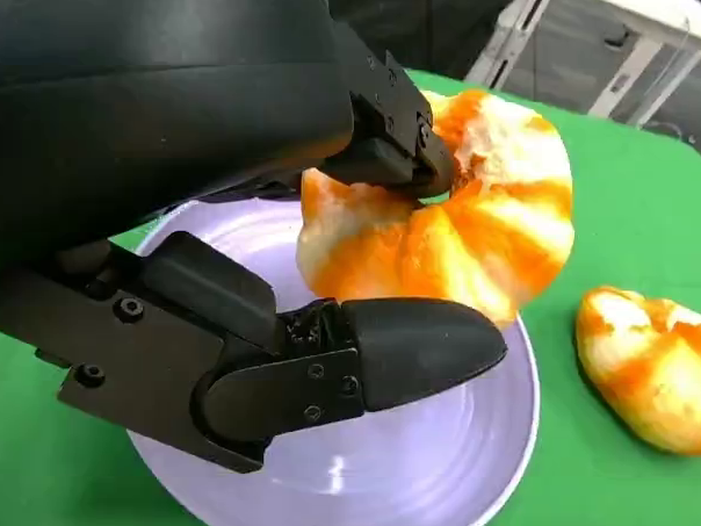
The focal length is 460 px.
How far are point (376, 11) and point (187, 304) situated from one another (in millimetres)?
896

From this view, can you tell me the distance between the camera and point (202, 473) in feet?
0.522

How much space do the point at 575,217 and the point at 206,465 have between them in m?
0.344

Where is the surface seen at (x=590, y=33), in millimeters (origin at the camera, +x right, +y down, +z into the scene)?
(1804, -1738, 3390)

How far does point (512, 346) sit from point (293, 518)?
139mm

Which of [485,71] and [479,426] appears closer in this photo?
[479,426]

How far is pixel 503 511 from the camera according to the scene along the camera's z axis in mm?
198

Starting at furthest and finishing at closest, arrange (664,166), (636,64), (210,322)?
(636,64)
(664,166)
(210,322)

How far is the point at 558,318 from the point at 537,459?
10.4cm

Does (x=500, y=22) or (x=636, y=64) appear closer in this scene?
(x=500, y=22)

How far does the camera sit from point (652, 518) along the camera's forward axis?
215 mm

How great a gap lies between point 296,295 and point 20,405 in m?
0.123

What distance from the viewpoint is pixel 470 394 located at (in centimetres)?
22.7

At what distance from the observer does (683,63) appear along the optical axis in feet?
7.475

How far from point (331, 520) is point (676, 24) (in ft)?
3.938

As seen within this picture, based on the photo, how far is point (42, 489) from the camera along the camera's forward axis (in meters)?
0.157

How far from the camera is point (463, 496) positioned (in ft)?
0.597

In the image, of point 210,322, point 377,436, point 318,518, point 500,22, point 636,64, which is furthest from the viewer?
point 636,64

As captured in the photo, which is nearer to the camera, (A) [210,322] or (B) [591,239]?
(A) [210,322]

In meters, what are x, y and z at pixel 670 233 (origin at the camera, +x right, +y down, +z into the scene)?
(0.294, -0.027, 0.409)

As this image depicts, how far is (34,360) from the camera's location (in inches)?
7.32

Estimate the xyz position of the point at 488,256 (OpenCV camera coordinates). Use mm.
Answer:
(42, -2, 139)

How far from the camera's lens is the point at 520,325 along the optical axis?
9.44 inches
